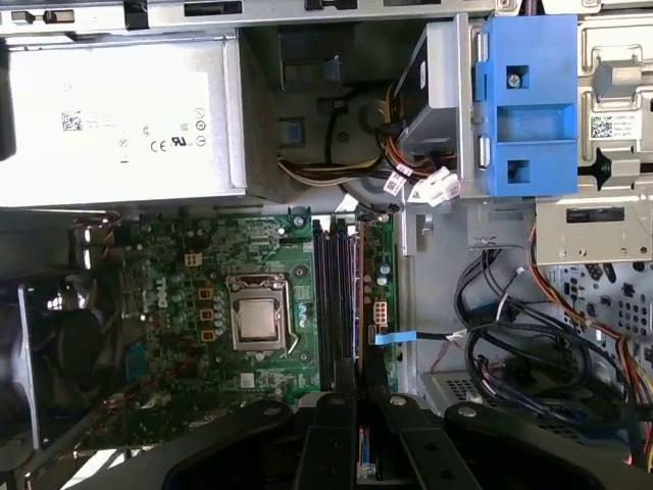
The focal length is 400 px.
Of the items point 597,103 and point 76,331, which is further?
point 76,331

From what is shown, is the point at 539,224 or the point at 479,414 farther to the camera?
the point at 539,224

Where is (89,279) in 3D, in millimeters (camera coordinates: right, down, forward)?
(-160, 20, 268)

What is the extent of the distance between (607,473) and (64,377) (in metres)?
0.27

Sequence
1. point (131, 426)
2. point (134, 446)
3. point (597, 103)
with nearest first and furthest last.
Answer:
point (597, 103) → point (134, 446) → point (131, 426)

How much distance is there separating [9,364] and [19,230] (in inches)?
3.08

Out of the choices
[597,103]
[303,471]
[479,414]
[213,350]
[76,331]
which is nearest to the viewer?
[303,471]

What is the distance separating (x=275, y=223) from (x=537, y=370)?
0.25 metres

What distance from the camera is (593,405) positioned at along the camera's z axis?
0.959ft

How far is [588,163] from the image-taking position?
0.20 metres

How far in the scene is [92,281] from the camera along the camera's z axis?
0.892ft

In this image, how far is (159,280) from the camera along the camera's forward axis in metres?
0.35

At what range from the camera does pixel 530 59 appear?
0.18 metres

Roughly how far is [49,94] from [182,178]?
7.8cm

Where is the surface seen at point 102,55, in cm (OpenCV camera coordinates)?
(-11.1, -9.6, 19.7)

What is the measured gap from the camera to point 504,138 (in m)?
0.19

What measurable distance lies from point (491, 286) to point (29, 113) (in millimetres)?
331

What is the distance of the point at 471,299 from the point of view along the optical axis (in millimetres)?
363

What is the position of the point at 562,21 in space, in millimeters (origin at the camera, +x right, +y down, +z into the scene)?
(107, -103, 181)

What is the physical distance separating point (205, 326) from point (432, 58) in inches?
10.82

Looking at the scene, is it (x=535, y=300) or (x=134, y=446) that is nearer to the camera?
(x=134, y=446)

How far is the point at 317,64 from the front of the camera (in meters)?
0.20

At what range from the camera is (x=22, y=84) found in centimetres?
19.8
